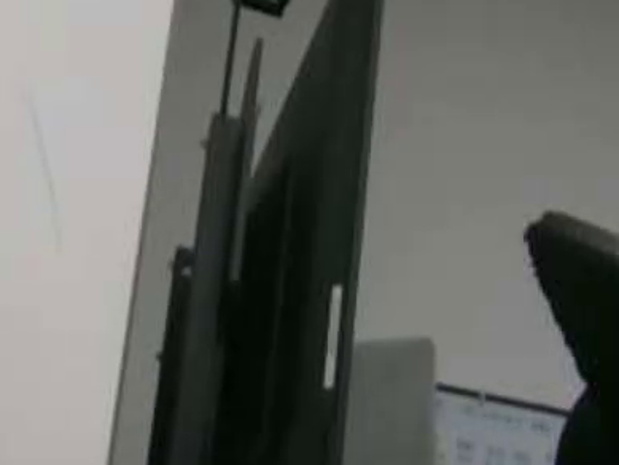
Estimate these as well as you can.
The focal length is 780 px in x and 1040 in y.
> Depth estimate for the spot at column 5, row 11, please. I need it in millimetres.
About 818 millimetres from the camera.
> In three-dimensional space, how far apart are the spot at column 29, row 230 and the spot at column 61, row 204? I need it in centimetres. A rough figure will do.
roughly 4 centimetres
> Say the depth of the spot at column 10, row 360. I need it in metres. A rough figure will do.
About 0.77 metres.
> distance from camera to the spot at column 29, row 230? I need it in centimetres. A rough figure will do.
79 centimetres.
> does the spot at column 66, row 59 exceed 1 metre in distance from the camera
nope
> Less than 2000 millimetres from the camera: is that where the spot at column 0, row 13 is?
yep
